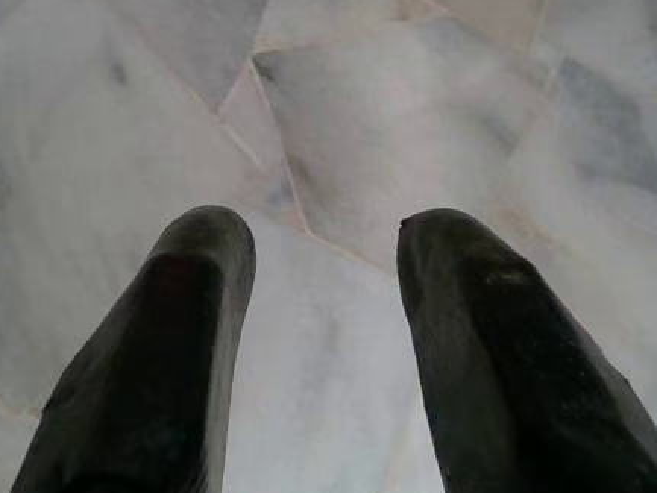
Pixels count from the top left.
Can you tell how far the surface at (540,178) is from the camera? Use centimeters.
75.2 centimeters

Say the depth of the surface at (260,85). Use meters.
0.678 meters

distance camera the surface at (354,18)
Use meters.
0.705 meters

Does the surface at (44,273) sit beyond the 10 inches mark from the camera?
yes

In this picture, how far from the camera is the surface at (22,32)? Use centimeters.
62.6 centimeters

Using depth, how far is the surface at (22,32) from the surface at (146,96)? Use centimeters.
15.1 centimeters

